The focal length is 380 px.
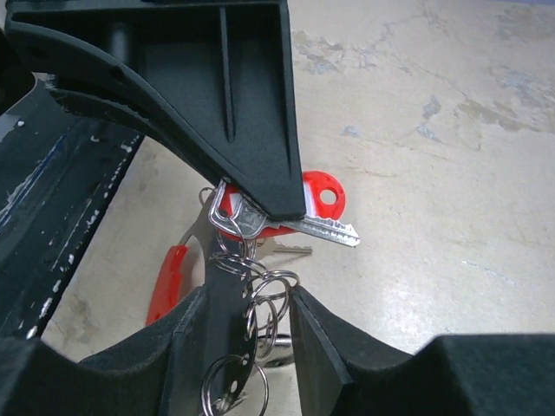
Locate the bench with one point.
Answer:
(487,174)

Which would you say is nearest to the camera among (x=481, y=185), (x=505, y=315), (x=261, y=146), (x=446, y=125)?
(x=261, y=146)

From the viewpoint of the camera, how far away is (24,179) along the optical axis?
274mm

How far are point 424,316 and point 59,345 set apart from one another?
216mm

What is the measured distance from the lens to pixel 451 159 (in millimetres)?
328

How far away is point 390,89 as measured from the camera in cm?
39.2

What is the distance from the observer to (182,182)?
0.960 feet

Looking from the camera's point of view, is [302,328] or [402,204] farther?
[402,204]

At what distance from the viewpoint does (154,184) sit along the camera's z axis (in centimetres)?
29.0

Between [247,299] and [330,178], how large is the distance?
0.179 ft

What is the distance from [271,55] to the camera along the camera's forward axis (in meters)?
0.14

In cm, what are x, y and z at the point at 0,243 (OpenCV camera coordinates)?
(-18.7, 2.4, 24.0)

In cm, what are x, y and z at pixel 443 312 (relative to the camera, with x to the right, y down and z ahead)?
(10.2, 6.4, 23.6)

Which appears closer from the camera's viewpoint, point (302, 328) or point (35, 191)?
point (302, 328)

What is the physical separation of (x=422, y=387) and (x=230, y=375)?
3.88 inches

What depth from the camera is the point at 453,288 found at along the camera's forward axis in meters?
0.25

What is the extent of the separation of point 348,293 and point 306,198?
0.12 meters

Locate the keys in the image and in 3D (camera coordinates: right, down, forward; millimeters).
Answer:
(317, 227), at (14, 7, 135)

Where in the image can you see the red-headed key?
(321,195)

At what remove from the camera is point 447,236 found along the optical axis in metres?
0.27
